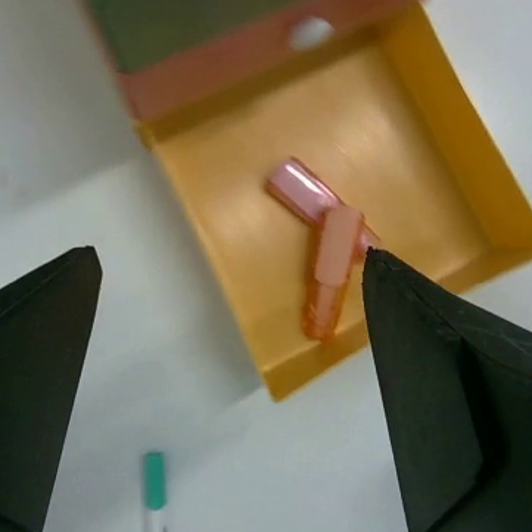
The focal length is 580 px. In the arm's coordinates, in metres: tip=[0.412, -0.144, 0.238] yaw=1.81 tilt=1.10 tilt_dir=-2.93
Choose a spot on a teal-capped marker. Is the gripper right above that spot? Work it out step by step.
Teal-capped marker: pixel (155, 479)
Going straight down, the gripper lands at: (217, 297)
Gap right in the picture ≈ -0.036 m
Gap up in the picture ≈ -0.107 m
Picture right, in the arm's axes = (cos(yaw), sin(yaw)) = (cos(1.81), sin(1.81)) = (-0.237, 0.972)
Picture up, in the arm's axes = (-sin(yaw), cos(yaw)) = (-0.972, -0.237)
Move = gap right × picture right + gap up × picture up = -0.036 × (-0.237, 0.972) + (-0.107) × (-0.972, -0.237) = (0.113, -0.010) m
Goal = tip + move = (0.412, -0.144) + (0.113, -0.010) = (0.525, -0.154) m
Distance to move = √(0.113² + (-0.010)²) = 0.113 m
Lined up (within 0.02 m)? 0.113 ≥ 0.02, so no
